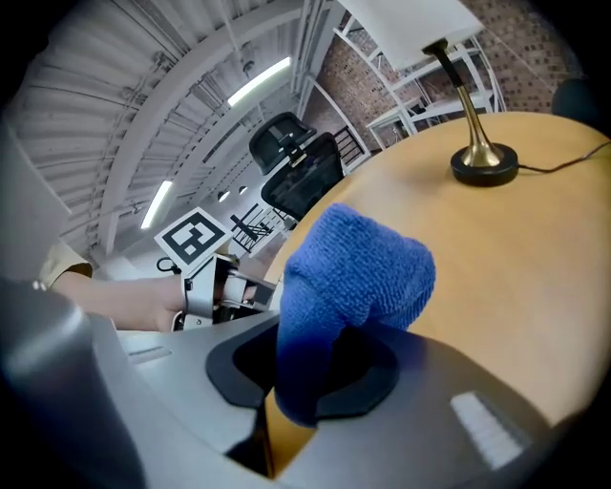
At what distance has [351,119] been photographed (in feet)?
8.926

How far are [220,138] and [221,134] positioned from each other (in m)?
0.122

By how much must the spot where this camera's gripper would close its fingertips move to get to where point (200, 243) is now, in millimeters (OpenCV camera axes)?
(-100, -50, 21)

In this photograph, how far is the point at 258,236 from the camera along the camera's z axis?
3860 millimetres

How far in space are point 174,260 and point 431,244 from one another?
0.295m

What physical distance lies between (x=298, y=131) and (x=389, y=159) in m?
0.438

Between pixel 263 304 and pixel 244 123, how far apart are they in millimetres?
4301

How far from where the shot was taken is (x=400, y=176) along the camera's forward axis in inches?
12.40

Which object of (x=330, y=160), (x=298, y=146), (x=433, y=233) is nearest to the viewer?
(x=433, y=233)

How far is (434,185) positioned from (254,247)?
399.1 centimetres

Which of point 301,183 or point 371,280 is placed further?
point 301,183

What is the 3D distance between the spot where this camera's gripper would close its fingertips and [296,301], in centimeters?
4.1

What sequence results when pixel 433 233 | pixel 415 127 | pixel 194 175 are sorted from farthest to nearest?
pixel 194 175 > pixel 415 127 > pixel 433 233

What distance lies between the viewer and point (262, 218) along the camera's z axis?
3758 mm

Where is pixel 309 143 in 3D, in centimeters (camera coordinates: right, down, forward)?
(1.7, -47.3, 63.1)

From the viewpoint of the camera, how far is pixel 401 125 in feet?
5.858

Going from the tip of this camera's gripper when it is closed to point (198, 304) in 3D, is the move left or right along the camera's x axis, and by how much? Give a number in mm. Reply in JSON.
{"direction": "left", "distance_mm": 88}

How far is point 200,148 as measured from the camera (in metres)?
2.497

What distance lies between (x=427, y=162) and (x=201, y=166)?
14.329 feet

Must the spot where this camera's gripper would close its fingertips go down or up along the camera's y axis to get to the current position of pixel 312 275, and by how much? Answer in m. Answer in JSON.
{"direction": "up", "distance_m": 0.036}

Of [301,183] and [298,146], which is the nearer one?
[298,146]

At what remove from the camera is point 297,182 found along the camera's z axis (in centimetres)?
74.3

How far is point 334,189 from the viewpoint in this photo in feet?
2.035

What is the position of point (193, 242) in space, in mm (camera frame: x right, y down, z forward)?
(-115, 2, 124)

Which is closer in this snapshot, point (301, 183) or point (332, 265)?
point (332, 265)

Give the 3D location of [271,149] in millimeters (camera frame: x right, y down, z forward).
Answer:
(-163, -425, 601)

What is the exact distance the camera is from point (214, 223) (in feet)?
0.476
